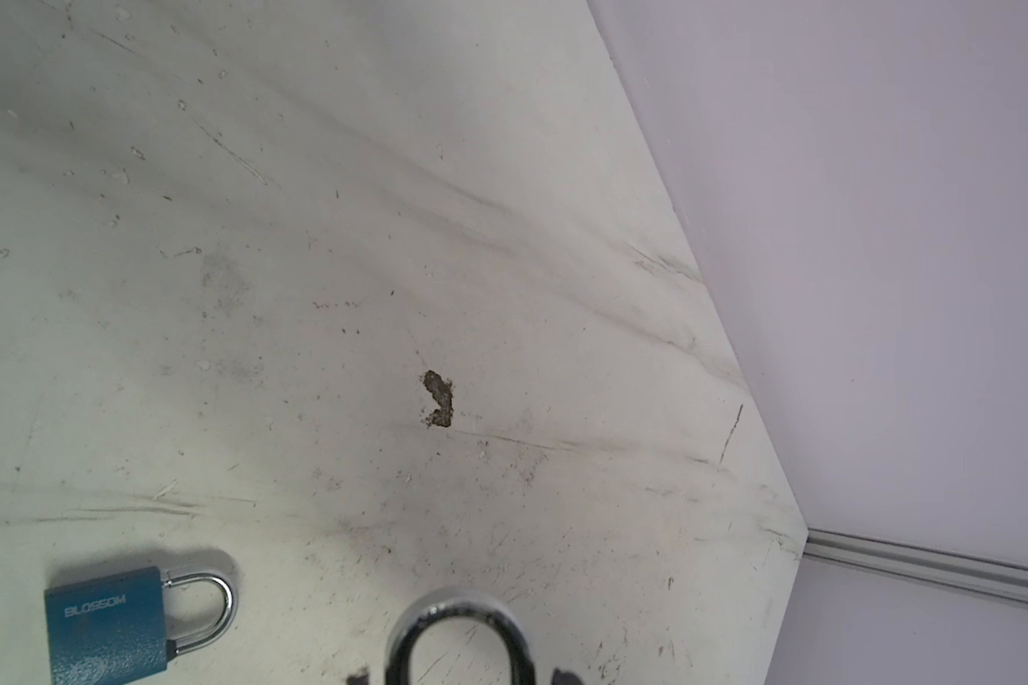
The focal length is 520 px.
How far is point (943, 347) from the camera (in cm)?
43.4
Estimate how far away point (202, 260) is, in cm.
21.1
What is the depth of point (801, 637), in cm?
67.8
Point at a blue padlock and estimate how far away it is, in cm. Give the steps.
Position in the image: (113, 647)
Opposite edges: (128, 572), (151, 674)
Apparent span = √((151 - 128)² + (674 - 572)²) = 105 px
Actual span ≈ 3.7 cm
Depth = focal length · actual span / apparent span = 520 · 3.7 / 105 = 18.3 cm
